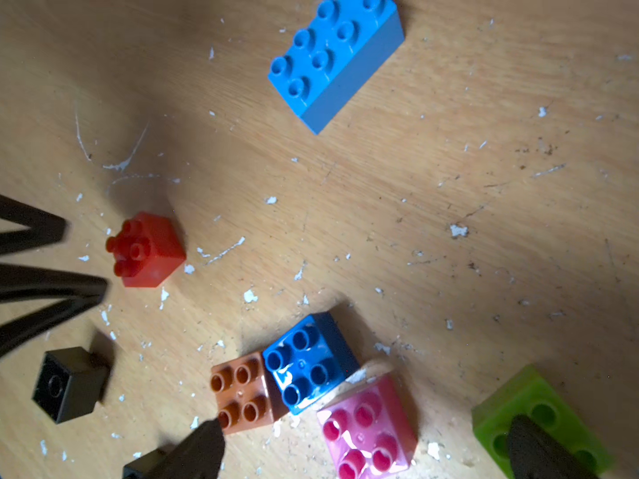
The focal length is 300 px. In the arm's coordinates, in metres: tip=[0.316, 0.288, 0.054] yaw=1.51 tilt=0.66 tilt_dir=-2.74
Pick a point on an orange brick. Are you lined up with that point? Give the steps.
Orange brick: at (241, 393)
Where the gripper would land if it went straight down: (381, 405)
Offset right in the picture ≈ -0.070 m
Offset up in the picture ≈ -0.002 m
Picture right, in the arm's axes = (cos(yaw), sin(yaw)) = (cos(1.51), sin(1.51)) = (0.061, 0.998)
Picture up, in the arm's axes = (-sin(yaw), cos(yaw)) = (-0.998, 0.061)
Move = offset right * picture right + offset up * picture up = -0.070 * (0.061, 0.998) + (-0.002) * (-0.998, 0.061) = (-0.002, -0.070) m
New position = tip + move = (0.316, 0.288) + (-0.002, -0.070) = (0.314, 0.218) m
Distance to move = sqrt((-0.002)^2 + (-0.070)^2) = 0.070 m
Lined up (within 0.02 m)? 0.070 >= 0.02, so no
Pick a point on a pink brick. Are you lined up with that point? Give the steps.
Pink brick: at (366, 430)
Where the gripper would land if it went straight down: (381, 405)
Offset right in the picture ≈ -0.006 m
Offset up in the picture ≈ -0.009 m
Picture right, in the arm's axes = (cos(yaw), sin(yaw)) = (cos(1.51), sin(1.51)) = (0.061, 0.998)
Picture up, in the arm's axes = (-sin(yaw), cos(yaw)) = (-0.998, 0.061)
Move = offset right * picture right + offset up * picture up = -0.006 * (0.061, 0.998) + (-0.009) * (-0.998, 0.061) = (0.009, -0.007) m
New position = tip + move = (0.316, 0.288) + (0.009, -0.007) = (0.325, 0.281) m
Distance to move = sqrt(0.009^2 + (-0.007)^2) = 0.011 m
Lined up (within 0.02 m)? 0.011 < 0.02, so yes
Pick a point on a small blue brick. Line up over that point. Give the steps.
Small blue brick: at (308, 362)
Where the gripper would land if it went straight down: (381, 405)
Offset right in the picture ≈ -0.034 m
Offset up in the picture ≈ 0.014 m
Picture right, in the arm's axes = (cos(yaw), sin(yaw)) = (cos(1.51), sin(1.51)) = (0.061, 0.998)
Picture up, in the arm's axes = (-sin(yaw), cos(yaw)) = (-0.998, 0.061)
Move = offset right * picture right + offset up * picture up = -0.034 * (0.061, 0.998) + 0.014 * (-0.998, 0.061) = (-0.016, -0.033) m
New position = tip + move = (0.316, 0.288) + (-0.016, -0.033) = (0.300, 0.255) m
Distance to move = sqrt((-0.016)^2 + (-0.033)^2) = 0.037 m
Lined up before the move (within 0.02 m)? 0.037 >= 0.02, so no
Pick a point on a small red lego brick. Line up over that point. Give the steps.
Small red lego brick: at (145, 249)
Where the gripper would land if it went straight down: (381, 405)
Offset right in the picture ≈ -0.138 m
Offset up in the picture ≈ 0.067 m
Picture right, in the arm's axes = (cos(yaw), sin(yaw)) = (cos(1.51), sin(1.51)) = (0.061, 0.998)
Picture up, in the arm's axes = (-sin(yaw), cos(yaw)) = (-0.998, 0.061)
Move = offset right * picture right + offset up * picture up = -0.138 * (0.061, 0.998) + 0.067 * (-0.998, 0.061) = (-0.075, -0.134) m
New position = tip + move = (0.316, 0.288) + (-0.075, -0.134) = (0.241, 0.154) m
Distance to move = sqrt((-0.075)^2 + (-0.134)^2) = 0.154 m
Lined up before the move (within 0.02 m)? 0.154 >= 0.02, so no
